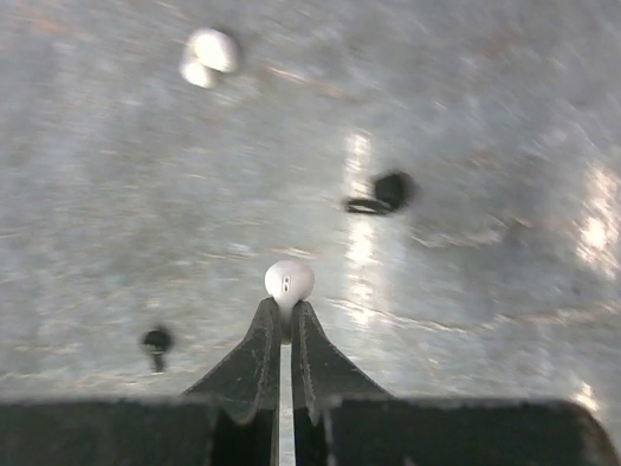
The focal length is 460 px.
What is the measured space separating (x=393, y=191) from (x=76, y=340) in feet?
0.864

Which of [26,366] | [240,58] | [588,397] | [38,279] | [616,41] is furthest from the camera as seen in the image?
[26,366]

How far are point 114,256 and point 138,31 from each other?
136 mm

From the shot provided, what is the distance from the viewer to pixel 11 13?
0.954 feet

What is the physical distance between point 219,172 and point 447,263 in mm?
124

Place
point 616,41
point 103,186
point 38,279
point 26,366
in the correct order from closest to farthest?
point 616,41 → point 103,186 → point 38,279 → point 26,366

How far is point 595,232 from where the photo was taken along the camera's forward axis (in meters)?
0.176

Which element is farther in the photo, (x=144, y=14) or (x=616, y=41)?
(x=144, y=14)

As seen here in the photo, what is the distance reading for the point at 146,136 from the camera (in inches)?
10.31

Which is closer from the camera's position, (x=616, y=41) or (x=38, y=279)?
(x=616, y=41)

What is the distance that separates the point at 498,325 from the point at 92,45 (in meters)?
0.263

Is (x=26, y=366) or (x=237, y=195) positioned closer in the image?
(x=237, y=195)

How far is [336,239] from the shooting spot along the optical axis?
0.223 m

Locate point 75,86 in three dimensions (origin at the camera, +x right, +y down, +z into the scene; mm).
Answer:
(-144, -89, 278)

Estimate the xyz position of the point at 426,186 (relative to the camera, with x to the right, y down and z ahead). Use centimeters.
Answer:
(4.9, -2.0, 19.9)

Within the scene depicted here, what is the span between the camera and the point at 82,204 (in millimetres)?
297

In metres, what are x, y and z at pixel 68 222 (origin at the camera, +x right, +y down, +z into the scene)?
(-0.164, -0.007, 0.307)

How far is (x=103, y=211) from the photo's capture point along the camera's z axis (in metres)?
0.289

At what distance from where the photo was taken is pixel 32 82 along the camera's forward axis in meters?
0.295

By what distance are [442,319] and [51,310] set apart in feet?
0.933

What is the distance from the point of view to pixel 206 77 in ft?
0.751

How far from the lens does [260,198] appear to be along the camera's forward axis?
23.7cm

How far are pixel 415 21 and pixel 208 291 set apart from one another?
173mm
